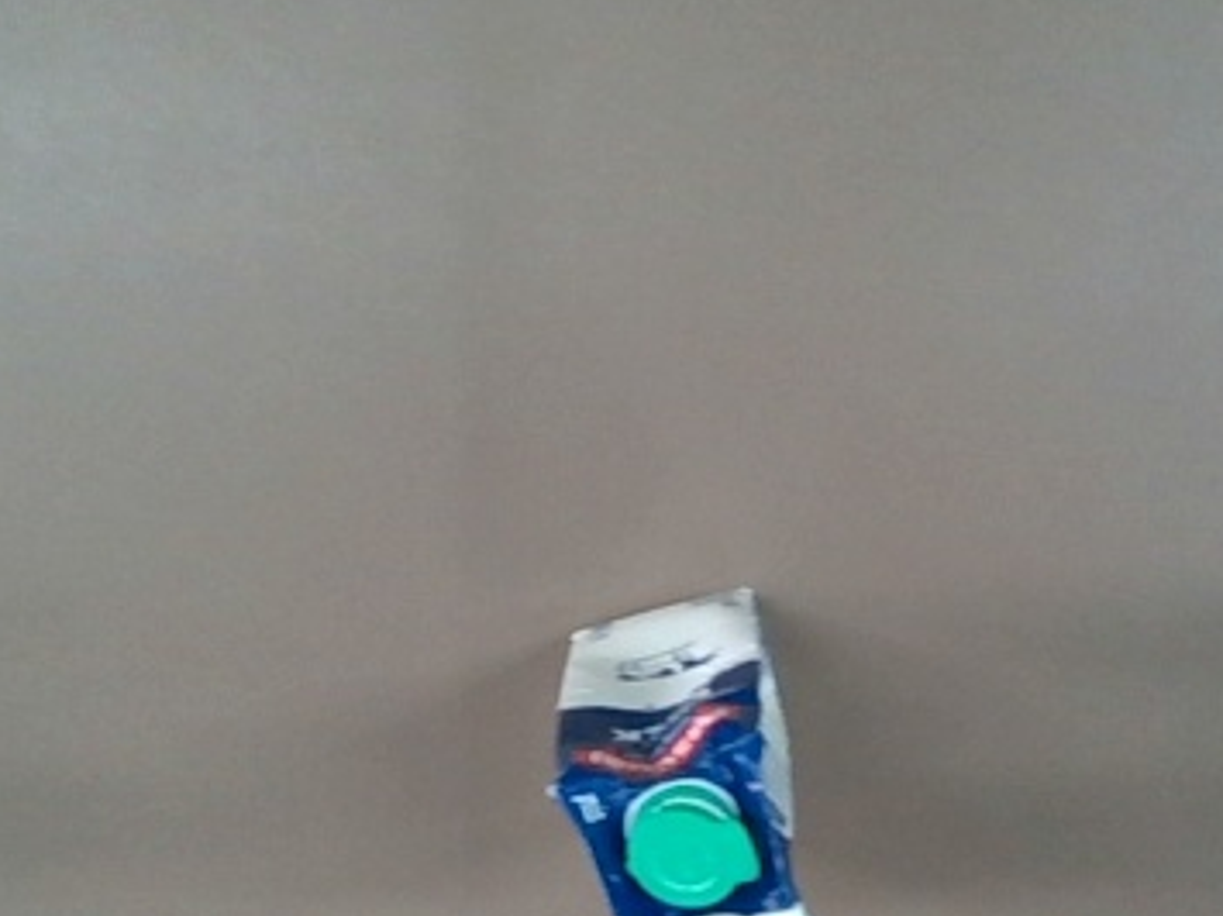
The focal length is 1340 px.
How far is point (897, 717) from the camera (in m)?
0.551
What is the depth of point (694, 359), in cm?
51.7
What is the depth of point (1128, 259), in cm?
50.5
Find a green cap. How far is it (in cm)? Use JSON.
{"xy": [694, 855], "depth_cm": 35.6}
